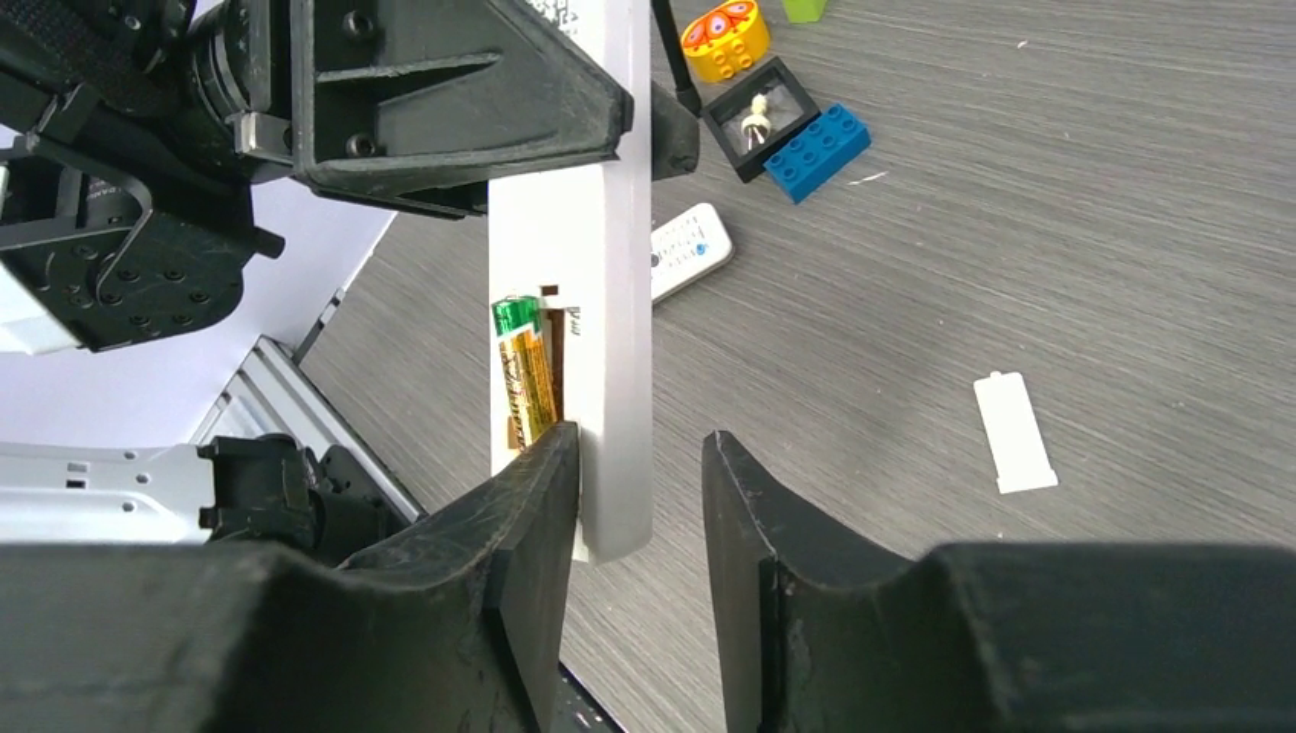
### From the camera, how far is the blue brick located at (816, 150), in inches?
17.3 inches

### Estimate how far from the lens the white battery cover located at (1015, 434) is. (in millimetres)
344 millimetres

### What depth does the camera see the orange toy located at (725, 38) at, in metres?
0.495 metres

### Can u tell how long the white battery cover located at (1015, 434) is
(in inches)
2.5 inches

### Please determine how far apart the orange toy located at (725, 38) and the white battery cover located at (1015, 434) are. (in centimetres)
34.8 centimetres

